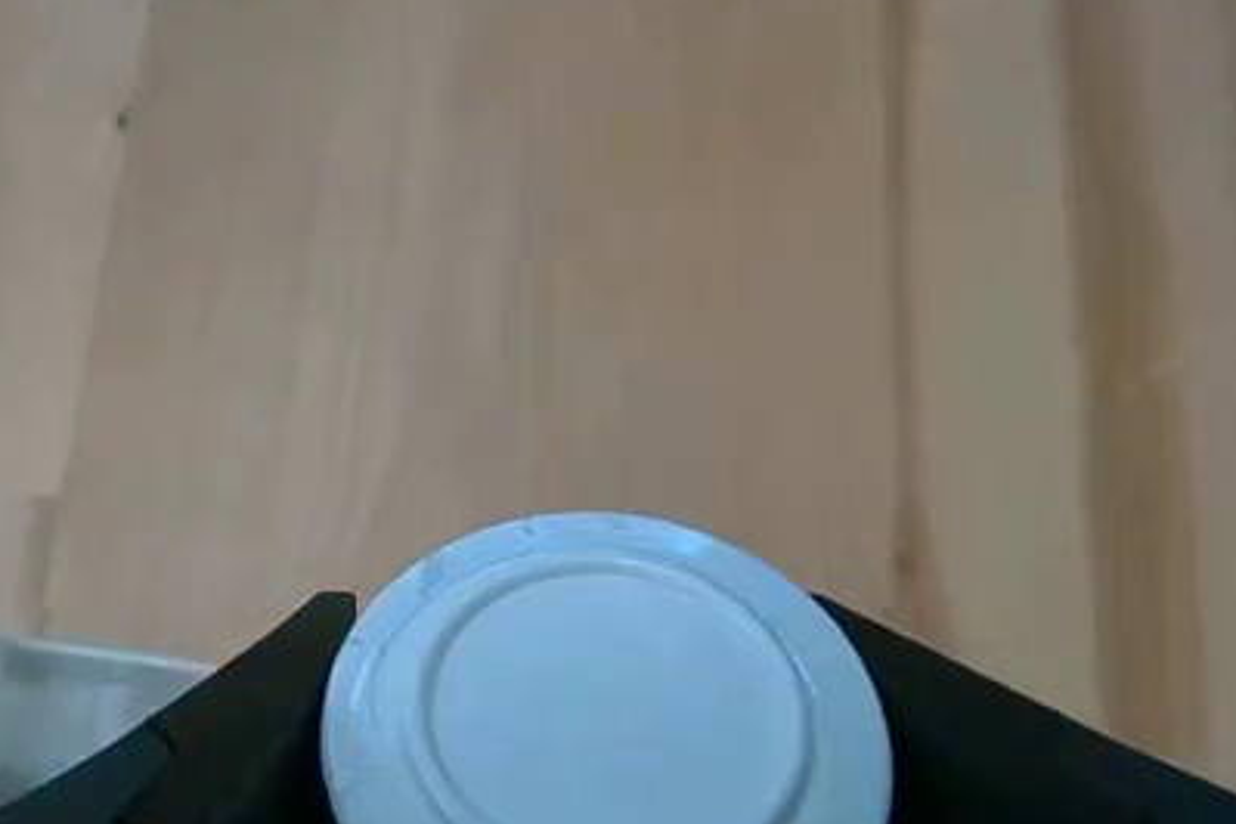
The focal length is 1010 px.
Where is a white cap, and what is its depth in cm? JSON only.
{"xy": [605, 751], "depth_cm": 7.3}
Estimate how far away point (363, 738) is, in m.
0.07
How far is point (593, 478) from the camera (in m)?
0.23
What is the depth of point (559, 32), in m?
0.26
